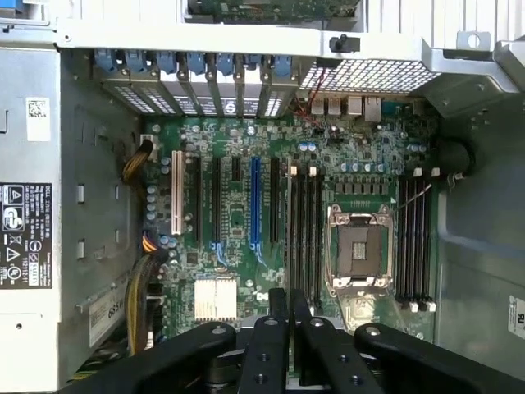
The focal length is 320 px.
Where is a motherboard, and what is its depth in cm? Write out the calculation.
Location: (259, 205)
Endpoints: (144, 219), (435, 220)
Size in the image = √((435 − 144)² + (220 − 219)²) = 291 px
Actual size ≈ 32.2 cm
Depth = focal length × actual size ÷ size in the image = 320 × 32.2 ÷ 291 = 35.4 cm
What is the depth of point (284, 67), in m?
0.225
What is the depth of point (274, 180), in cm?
34.5
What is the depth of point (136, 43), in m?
0.190
